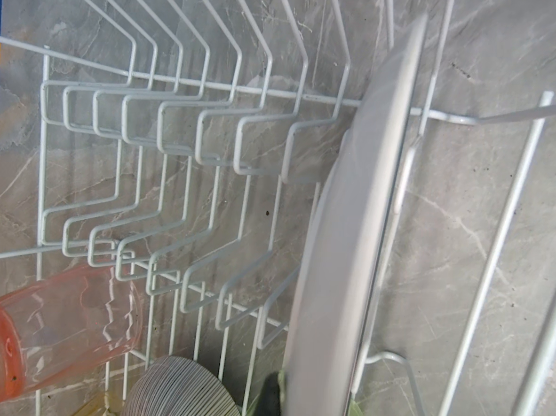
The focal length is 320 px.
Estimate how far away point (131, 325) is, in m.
0.273
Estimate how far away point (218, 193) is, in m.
0.260
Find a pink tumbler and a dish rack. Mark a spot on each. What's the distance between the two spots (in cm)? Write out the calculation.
Pink tumbler: pixel (43, 334), depth ≈ 21.5 cm
Dish rack: pixel (180, 90), depth ≈ 26.4 cm
Difference in the image plane ≈ 18.9 cm
Depth difference = 26.4 - 21.5 = 4.9 cm
Total distance = √(difference in the image plane² + depth difference²) = √(18.9² + 4.9²) = 19.5 cm
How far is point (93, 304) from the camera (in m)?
0.247
